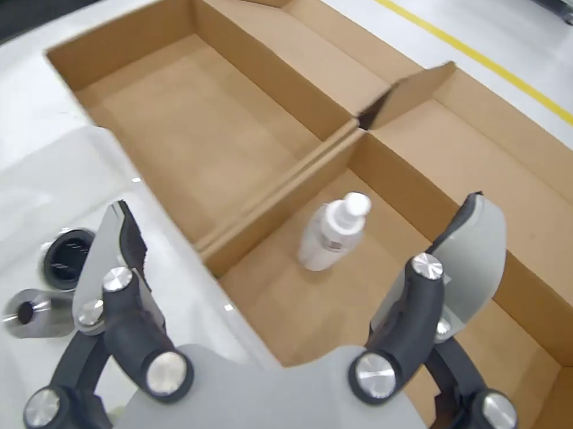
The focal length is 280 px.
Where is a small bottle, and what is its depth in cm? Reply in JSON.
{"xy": [333, 231], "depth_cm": 19.6}
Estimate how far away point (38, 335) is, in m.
0.218
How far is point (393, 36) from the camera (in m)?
1.558
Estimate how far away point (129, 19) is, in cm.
36.5
